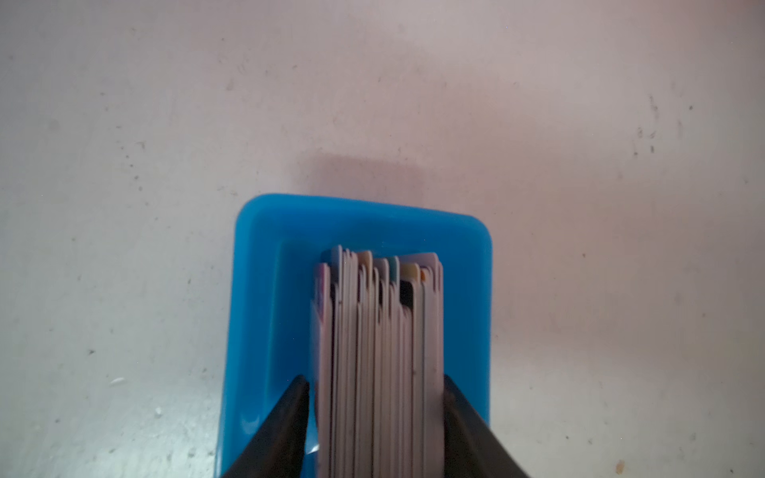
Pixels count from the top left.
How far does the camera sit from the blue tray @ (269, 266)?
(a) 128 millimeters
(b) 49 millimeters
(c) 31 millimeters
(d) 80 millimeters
a
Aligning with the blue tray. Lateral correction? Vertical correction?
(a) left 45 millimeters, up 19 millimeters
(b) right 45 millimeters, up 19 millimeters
a
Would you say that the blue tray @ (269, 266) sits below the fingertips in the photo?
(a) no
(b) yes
a
